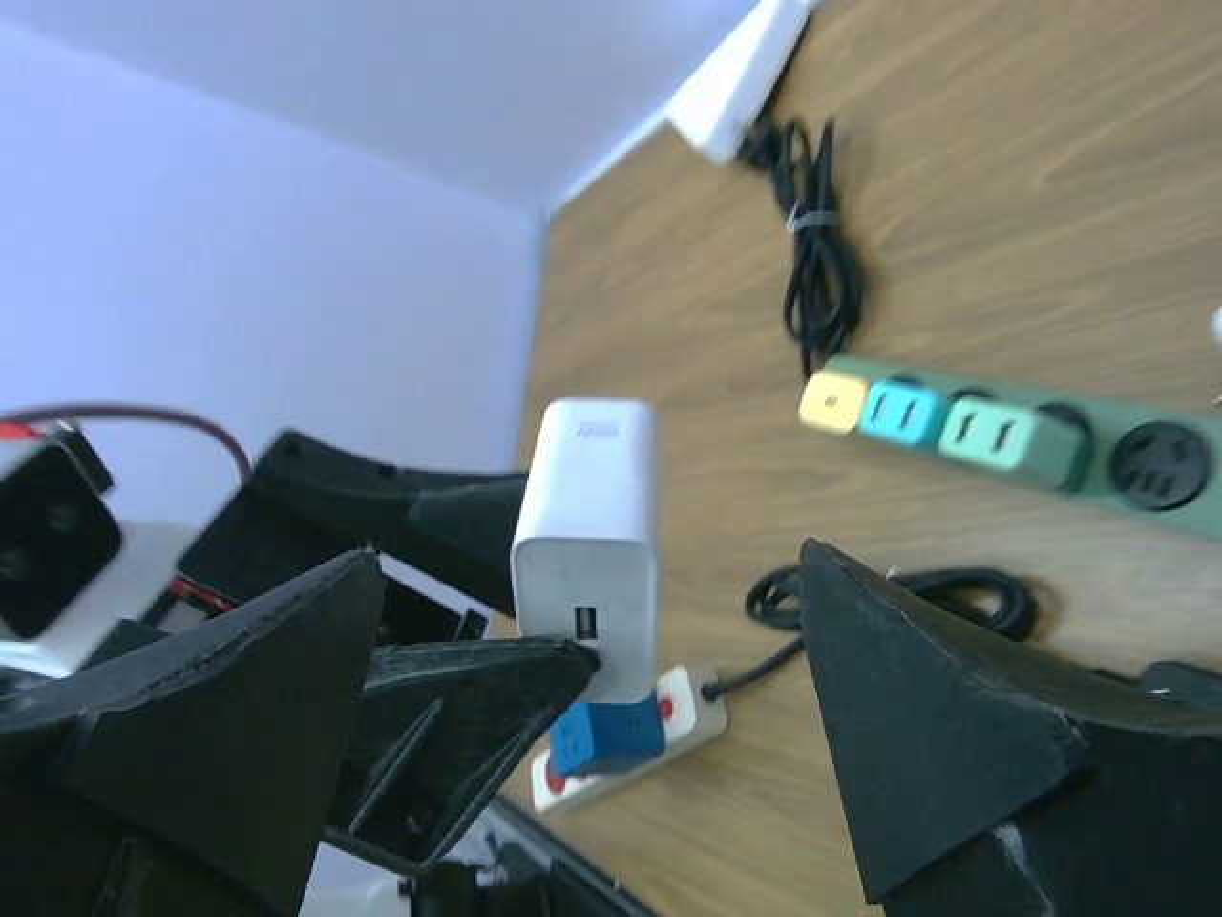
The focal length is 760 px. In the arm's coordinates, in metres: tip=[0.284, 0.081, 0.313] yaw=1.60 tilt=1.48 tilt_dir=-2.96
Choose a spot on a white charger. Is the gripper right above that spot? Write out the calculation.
White charger: pixel (583, 558)
Where the gripper would land: right of the picture
Offset right in the picture ≈ -0.010 m
Offset up in the picture ≈ 0.005 m
Picture right, in the arm's axes = (cos(yaw), sin(yaw)) = (cos(1.60), sin(1.60)) = (-0.029, 1.000)
Picture up, in the arm's axes = (-sin(yaw), cos(yaw)) = (-1.000, -0.029)
Move = offset right × picture right + offset up × picture up = -0.010 × (-0.029, 1.000) + 0.005 × (-1.000, -0.029) = (-0.005, -0.010) m
New position = tip + move = (0.284, 0.081) + (-0.005, -0.010) = (0.279, 0.071) m
Distance to move = √((-0.005)² + (-0.010)²) = 0.011 m
Lined up (within 0.02 m)? 0.011 < 0.02, so yes
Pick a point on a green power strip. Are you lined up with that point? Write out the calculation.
Green power strip: pixel (1135, 459)
Where the gripper would land: right of the picture
Offset right in the picture ≈ 0.011 m, ignoring height (the point only appears left of the landing spot because of the viewpoint)
Offset up in the picture ≈ 0.092 m
Picture right, in the arm's axes = (cos(yaw), sin(yaw)) = (cos(1.60), sin(1.60)) = (-0.029, 1.000)
Picture up, in the arm's axes = (-sin(yaw), cos(yaw)) = (-1.000, -0.029)
Move = offset right × picture right + offset up × picture up = 0.011 × (-0.029, 1.000) + 0.092 × (-1.000, -0.029) = (-0.092, 0.008) m
New position = tip + move = (0.284, 0.081) + (-0.092, 0.008) = (0.192, 0.089) m
Distance to move = √((-0.092)² + 0.008²) = 0.092 m
Lined up (within 0.02 m)? 0.092 ≥ 0.02, so no
